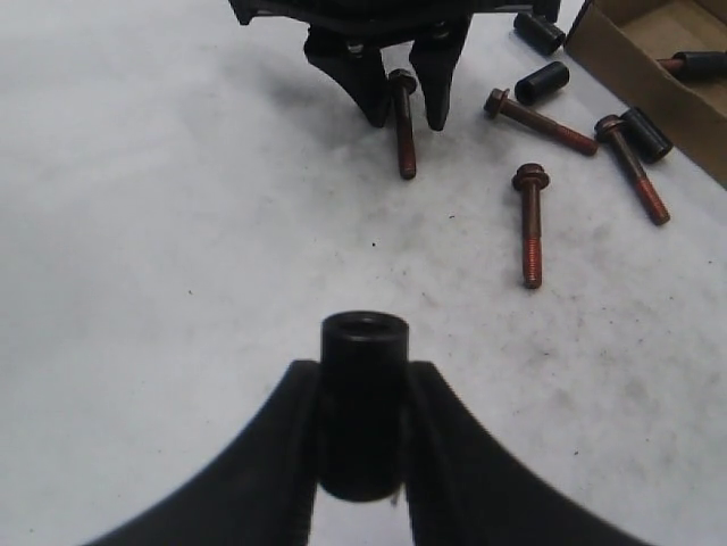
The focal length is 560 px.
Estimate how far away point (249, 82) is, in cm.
34.2
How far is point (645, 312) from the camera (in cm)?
30.1
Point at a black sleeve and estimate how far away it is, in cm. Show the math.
Pixel: (364, 398)
Opposite edges: (361, 502), (364, 311)
Size in pixels = sqrt((364 - 361)**2 + (502 - 311)**2) = 191 px
Real size ~ 3.6 cm
Distance = focal length * real size / size in pixels = 560 * 3.6 / 191 = 10.6 cm
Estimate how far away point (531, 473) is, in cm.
7.8
